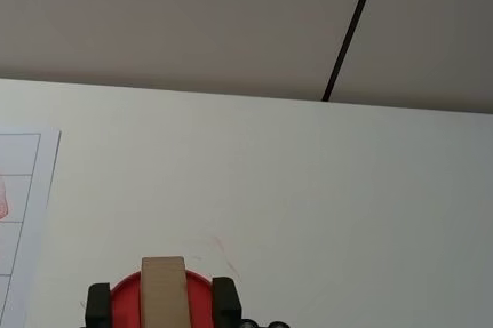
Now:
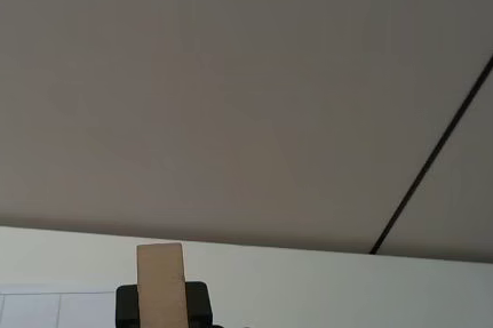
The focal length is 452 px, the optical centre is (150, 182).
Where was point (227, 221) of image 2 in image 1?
[162, 64]
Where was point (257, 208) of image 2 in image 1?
[193, 43]
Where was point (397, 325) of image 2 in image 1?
[342, 166]
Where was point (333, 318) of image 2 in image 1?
[272, 159]
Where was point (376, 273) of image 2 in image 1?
[325, 120]
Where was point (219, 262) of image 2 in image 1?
[153, 108]
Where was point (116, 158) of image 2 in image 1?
out of view
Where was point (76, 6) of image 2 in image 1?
out of view
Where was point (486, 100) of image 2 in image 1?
out of view
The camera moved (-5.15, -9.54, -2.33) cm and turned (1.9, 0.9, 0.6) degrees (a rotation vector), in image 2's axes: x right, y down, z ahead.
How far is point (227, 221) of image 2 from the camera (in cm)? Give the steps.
In image 1: (162, 64)
Lens distortion: small
With the camera's turn undone = (162, 64) rotated by (-1.9, -0.9, -0.6) degrees = (154, 80)
Parallax in y = 80 − 221 = -141 px
Pixels from centre = 80 − 182 = -102 px
Depth = (focal length × move down − pixels from centre × move ahead) / parallax = (452 × (-9.54) − (-102) × (-2.33)) / (-141) = (-4312.08 − 237.66) / (-141) = -4549.74 / (-141) = 32.3 cm
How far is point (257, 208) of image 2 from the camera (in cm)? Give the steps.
In image 1: (193, 43)
Lens distortion: small
With the camera's turn undone = (193, 43) rotated by (-1.9, -0.9, -0.6) degrees = (184, 59)
Parallax in y = 59 − 208 = -149 px
Pixels from centre = 59 − 182 = -123 px
Depth = (focal length × move down − pixels from centre × move ahead) / parallax = (452 × (-9.54) − (-123) × (-2.33)) / (-149) = (-4312.08 − 286.59) / (-149) = -4598.67 / (-149) = 30.9 cm
